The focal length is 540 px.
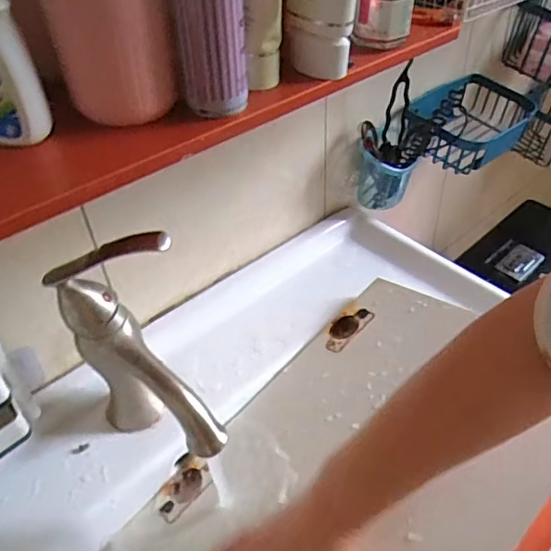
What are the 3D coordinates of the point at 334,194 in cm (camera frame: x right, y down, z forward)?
(8.0, -10.9, 71.3)

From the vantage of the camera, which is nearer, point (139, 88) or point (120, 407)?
point (139, 88)

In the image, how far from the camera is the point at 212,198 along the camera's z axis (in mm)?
573

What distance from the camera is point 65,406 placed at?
0.539m

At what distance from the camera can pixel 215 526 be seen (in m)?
0.467

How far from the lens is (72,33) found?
13.01 inches

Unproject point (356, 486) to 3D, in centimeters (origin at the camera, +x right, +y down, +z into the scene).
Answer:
(5.8, 14.9, 38.1)

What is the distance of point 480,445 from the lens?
1.210 ft

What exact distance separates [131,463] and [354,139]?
0.442 metres

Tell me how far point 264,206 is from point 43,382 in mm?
292

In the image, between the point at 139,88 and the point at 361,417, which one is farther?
the point at 361,417

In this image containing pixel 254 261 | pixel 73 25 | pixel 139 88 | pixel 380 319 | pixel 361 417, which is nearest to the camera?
pixel 73 25

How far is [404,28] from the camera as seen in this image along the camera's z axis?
1.495ft

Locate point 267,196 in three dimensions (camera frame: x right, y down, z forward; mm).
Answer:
(-9, -91, 620)

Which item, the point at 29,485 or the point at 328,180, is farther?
the point at 328,180

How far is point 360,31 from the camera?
458 millimetres

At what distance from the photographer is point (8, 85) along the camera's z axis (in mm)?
325

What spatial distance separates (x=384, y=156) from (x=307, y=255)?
15.7 centimetres

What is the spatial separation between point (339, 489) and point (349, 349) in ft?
0.649

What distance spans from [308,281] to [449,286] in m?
0.172

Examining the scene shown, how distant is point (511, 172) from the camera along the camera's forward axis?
4.000 feet

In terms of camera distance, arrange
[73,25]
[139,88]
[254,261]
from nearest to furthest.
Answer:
[73,25] < [139,88] < [254,261]

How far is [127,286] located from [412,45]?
0.365m
